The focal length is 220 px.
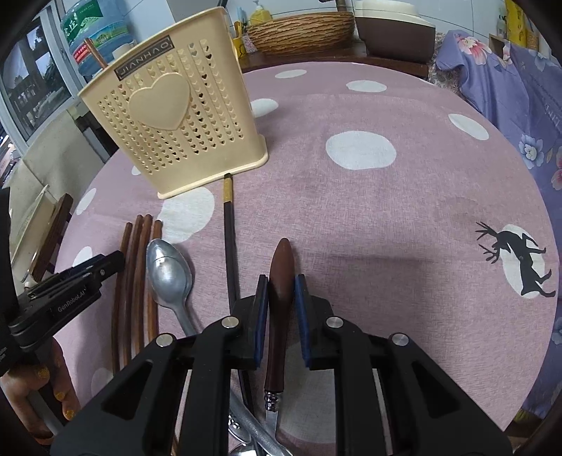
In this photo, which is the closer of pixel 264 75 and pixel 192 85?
pixel 192 85

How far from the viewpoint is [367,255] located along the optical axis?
131 mm

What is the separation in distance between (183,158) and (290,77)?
1.072ft

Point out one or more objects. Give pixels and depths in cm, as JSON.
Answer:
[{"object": "wooden-handled knife", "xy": [279, 298], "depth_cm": 11.3}]

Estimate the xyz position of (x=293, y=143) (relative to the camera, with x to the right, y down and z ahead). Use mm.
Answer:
(12, -87, 216)

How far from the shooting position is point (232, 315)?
0.258ft

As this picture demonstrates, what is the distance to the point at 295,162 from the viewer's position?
19.7 centimetres

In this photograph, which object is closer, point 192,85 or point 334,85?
point 192,85

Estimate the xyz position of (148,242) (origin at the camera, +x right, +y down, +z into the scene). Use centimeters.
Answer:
(-13.1, 1.5, 18.3)

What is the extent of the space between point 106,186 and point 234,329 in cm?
39.7

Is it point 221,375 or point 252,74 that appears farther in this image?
point 252,74

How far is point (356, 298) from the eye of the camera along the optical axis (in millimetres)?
117

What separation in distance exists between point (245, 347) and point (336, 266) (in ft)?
0.273

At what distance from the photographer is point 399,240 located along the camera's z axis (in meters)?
0.131

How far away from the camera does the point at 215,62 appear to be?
0.118 m

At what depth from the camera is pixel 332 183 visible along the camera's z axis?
17.3 centimetres

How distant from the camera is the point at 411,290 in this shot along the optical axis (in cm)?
11.0

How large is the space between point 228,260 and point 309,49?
0.673 metres
